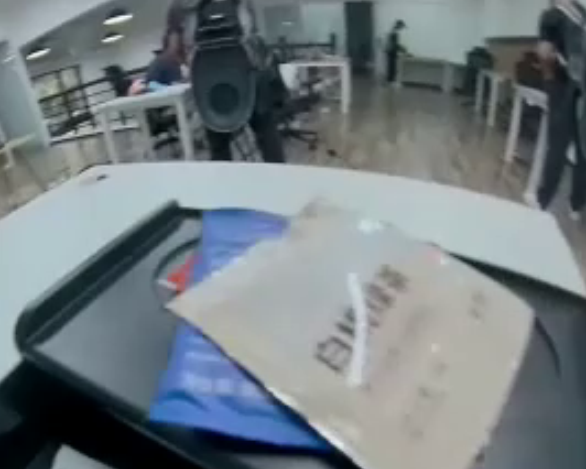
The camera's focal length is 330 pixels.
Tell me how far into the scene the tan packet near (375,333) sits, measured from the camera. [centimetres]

10.2cm.

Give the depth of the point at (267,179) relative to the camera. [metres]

0.490m.

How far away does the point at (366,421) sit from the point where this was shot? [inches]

3.3in.

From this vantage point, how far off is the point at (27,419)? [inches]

4.2in.

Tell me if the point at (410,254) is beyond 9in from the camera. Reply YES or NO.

NO.

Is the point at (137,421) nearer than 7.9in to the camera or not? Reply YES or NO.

YES.

